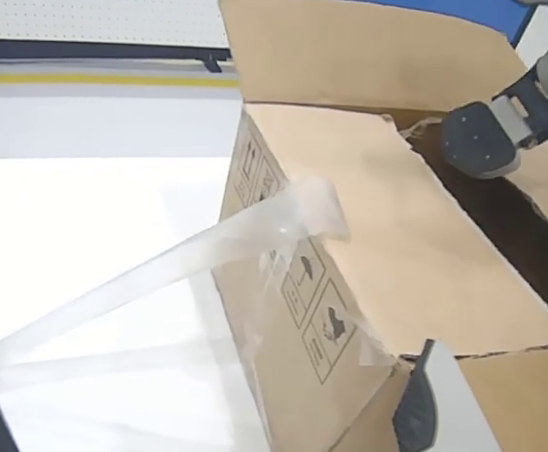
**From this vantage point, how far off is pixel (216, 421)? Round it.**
32 centimetres

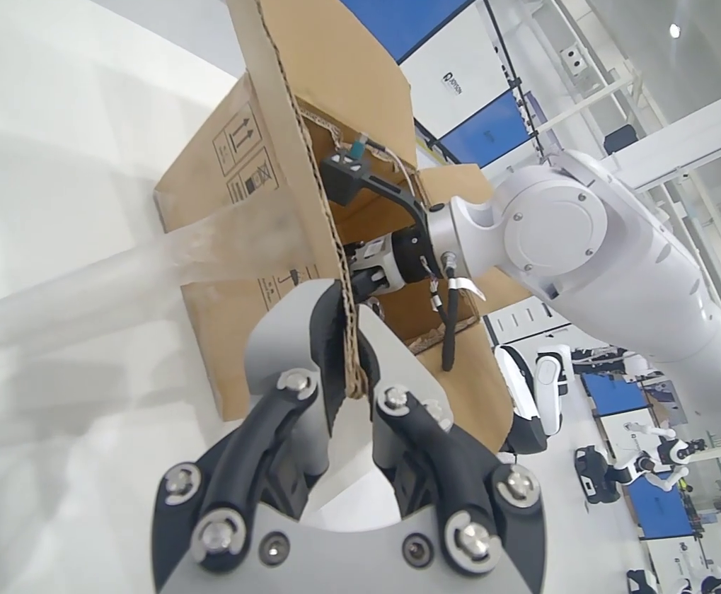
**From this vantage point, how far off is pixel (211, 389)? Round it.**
30 centimetres

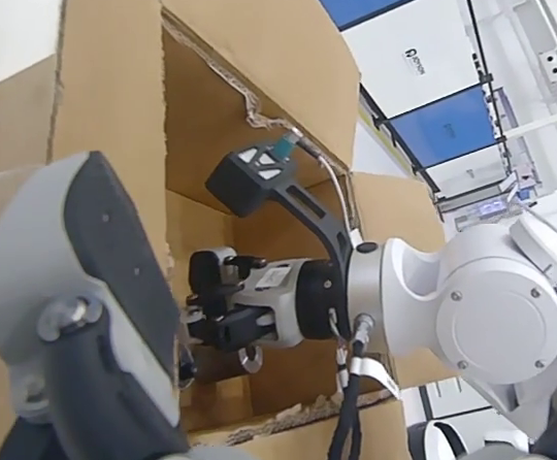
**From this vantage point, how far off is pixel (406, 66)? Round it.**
362 centimetres

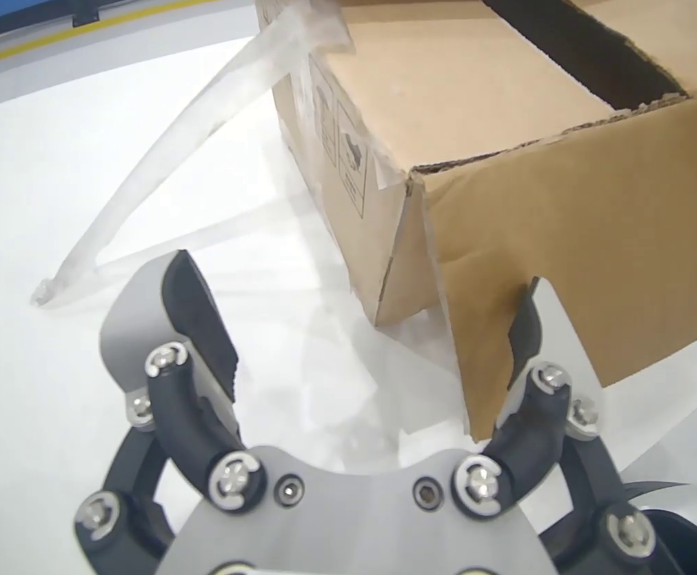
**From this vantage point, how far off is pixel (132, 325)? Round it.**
9 centimetres

